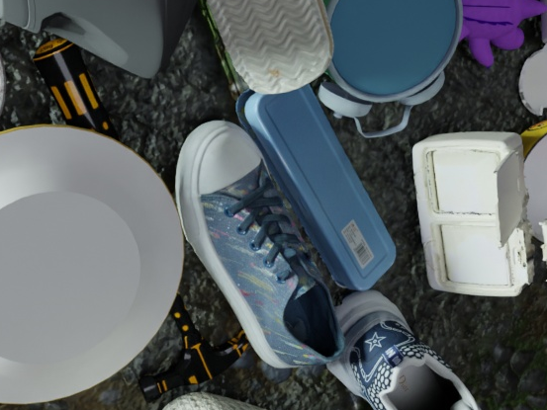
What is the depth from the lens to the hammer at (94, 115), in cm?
75.0
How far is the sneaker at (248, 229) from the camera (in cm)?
75.3
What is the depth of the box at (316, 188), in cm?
79.4
